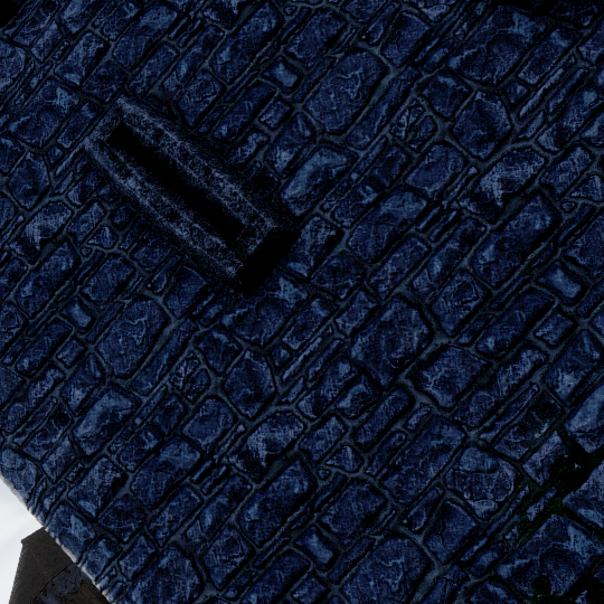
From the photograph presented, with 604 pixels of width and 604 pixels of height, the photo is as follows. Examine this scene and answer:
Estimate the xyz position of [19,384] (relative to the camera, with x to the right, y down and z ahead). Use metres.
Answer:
(-3.25, 0.95, 4.29)

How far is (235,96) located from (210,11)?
1.06 m

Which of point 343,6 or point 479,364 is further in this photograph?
point 343,6

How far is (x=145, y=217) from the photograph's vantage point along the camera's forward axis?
4055 millimetres

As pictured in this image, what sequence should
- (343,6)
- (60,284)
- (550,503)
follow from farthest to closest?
(60,284) → (343,6) → (550,503)

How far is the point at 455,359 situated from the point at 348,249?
1516 mm

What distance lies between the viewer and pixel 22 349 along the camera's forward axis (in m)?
4.31

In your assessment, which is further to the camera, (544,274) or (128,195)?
(128,195)

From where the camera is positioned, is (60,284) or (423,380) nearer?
(423,380)

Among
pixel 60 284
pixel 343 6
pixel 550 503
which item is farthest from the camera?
pixel 60 284

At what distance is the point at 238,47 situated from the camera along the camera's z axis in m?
4.03

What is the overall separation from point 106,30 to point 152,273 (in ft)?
9.67

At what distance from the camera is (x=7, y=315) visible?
4.37 meters

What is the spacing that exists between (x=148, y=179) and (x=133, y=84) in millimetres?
1288

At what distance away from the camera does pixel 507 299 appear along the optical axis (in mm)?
3349

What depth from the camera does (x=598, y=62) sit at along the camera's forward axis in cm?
332

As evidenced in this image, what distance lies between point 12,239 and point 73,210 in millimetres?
848

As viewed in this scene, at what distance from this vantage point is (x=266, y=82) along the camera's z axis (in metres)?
3.94

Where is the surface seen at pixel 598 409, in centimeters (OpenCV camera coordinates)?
(273, 99, 315)

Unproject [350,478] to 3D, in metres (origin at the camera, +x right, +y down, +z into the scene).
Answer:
(0.49, 1.76, 3.53)

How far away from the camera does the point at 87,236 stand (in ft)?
13.9

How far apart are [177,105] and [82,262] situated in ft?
6.82

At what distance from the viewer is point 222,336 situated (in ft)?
12.7
